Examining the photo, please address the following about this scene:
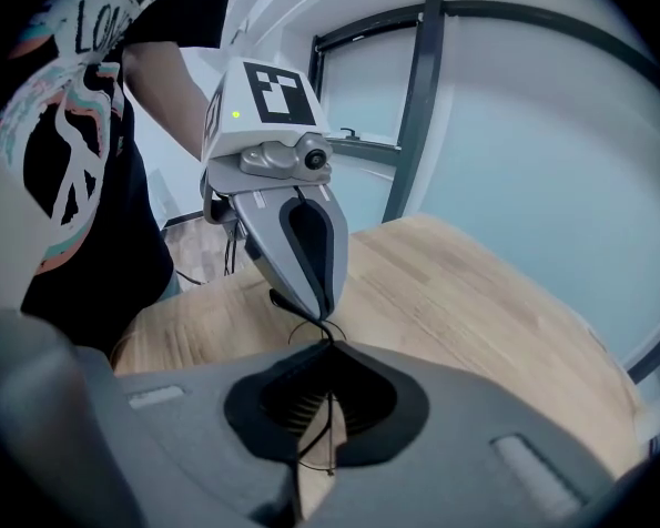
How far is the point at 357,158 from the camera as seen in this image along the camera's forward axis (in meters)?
0.983

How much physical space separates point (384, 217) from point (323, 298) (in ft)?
2.991

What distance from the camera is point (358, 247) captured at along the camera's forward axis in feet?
0.970

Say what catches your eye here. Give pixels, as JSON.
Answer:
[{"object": "glasses", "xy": [330, 417]}]

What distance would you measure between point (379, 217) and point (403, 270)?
870mm

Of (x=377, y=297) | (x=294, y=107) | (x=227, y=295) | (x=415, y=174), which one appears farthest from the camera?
(x=415, y=174)

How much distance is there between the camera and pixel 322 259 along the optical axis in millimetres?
136

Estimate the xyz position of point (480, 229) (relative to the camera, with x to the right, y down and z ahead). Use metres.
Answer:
(0.730, -0.162, 0.639)

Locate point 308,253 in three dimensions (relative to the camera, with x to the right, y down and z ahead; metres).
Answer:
(-0.019, -0.009, 0.146)

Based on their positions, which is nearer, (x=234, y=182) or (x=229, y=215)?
(x=234, y=182)

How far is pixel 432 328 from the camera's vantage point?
17.6 cm

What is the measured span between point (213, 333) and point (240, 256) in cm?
145.8

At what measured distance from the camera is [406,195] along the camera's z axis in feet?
2.692

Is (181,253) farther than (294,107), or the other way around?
(181,253)

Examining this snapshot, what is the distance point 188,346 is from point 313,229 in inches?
6.63

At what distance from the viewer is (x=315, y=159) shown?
0.381ft

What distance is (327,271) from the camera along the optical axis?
130 mm

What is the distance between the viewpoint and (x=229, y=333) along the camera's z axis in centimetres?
14.6
